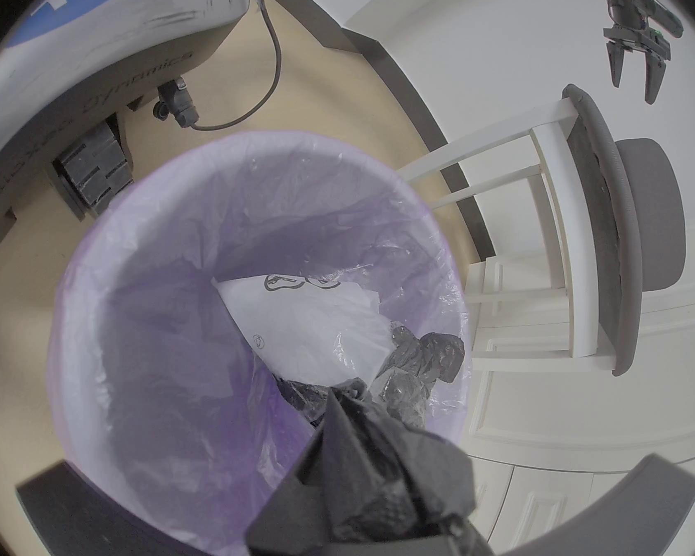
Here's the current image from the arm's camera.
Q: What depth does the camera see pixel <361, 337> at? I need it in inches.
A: 3.8 inches
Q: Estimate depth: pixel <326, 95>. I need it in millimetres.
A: 484 millimetres
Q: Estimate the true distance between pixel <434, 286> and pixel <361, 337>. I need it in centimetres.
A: 10.1 centimetres
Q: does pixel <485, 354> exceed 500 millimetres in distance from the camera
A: nope
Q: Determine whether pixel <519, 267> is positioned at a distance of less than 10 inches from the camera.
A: nope
